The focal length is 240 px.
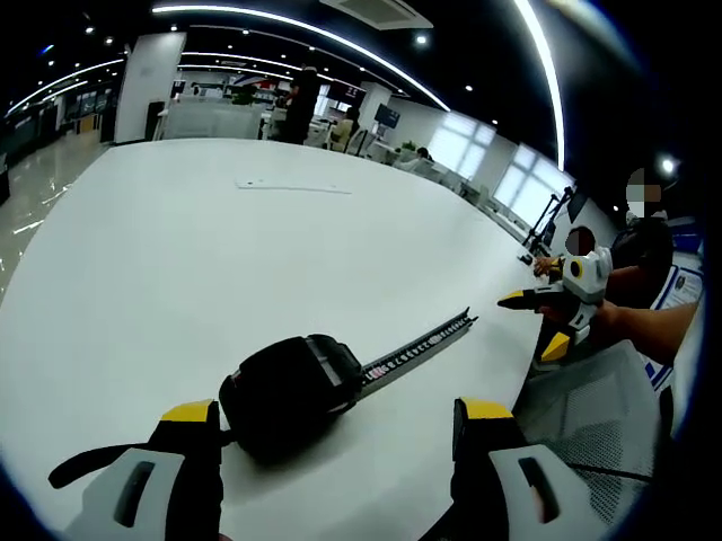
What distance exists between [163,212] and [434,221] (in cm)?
66.2

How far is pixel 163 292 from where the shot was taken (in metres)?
0.188

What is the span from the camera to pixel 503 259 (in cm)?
67.8

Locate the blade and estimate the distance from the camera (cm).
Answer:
(415, 349), 25.0 cm

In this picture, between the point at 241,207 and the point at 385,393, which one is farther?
the point at 241,207

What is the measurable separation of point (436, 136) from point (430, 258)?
6.481 m

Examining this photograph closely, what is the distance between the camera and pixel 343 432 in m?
0.162

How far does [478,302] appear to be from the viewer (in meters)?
0.386

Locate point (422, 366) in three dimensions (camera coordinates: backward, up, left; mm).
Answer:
(-237, -88, -79)

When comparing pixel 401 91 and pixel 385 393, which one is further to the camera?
pixel 401 91

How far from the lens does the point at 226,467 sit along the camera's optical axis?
11.1cm

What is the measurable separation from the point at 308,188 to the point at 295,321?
0.369 m

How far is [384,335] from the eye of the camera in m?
0.254

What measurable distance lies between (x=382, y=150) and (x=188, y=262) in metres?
4.103

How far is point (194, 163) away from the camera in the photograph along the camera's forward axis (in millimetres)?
433

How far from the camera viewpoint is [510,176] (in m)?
4.086

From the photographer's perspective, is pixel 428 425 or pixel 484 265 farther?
pixel 484 265

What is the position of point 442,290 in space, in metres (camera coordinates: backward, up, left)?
(-0.368, -0.008, -0.152)

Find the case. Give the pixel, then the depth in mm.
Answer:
[296,391], 104 mm
